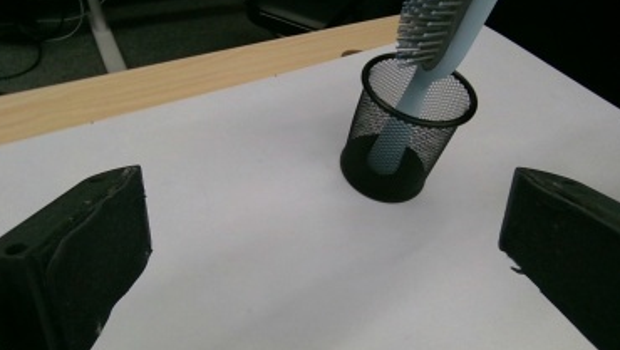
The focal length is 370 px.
What's the spatial distance between point x=614, y=171 and point x=476, y=64? (Unit: cm) Leave out the unit.
Answer:
21.2
Are the camera and point x=228, y=92 separated by more than 90 cm?
Answer:
No.
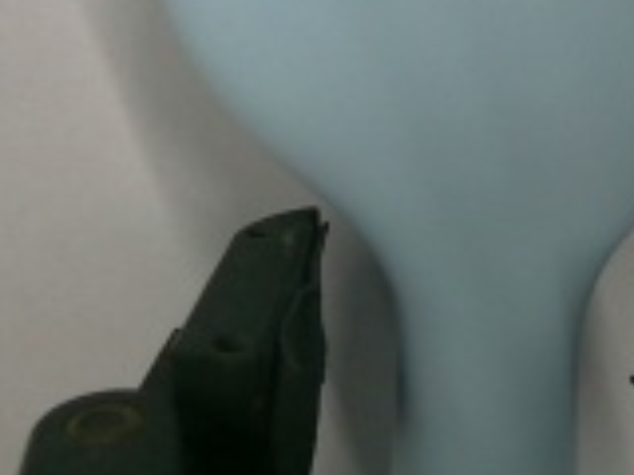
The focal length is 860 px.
What's the spatial distance between point x=465, y=358 and point x=176, y=263? (Unit: cm) Leave out the unit.
Answer:
5.3
Are the camera and point x=164, y=65 separated by more than 5 cm?
Answer:
Yes.
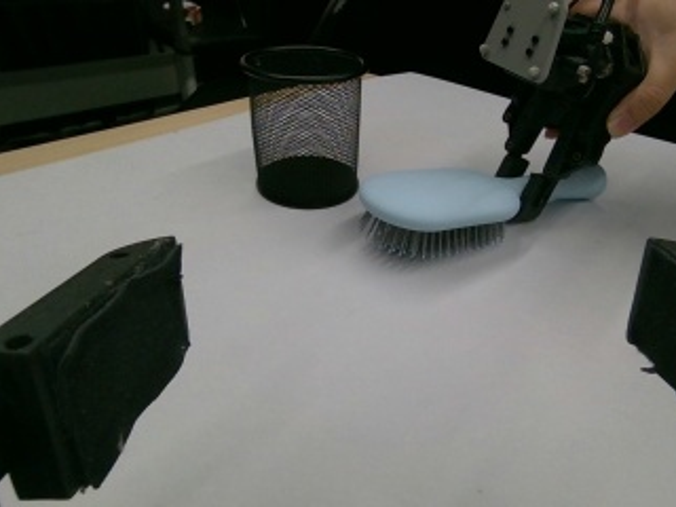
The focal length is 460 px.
What's the spatial distance between point x=246, y=336 and point x=425, y=121? (Unit: cm) Leave out the unit.
Answer:
37.1
Are the camera and point x=229, y=423 separated by more than 14 cm?
Answer:
Yes.
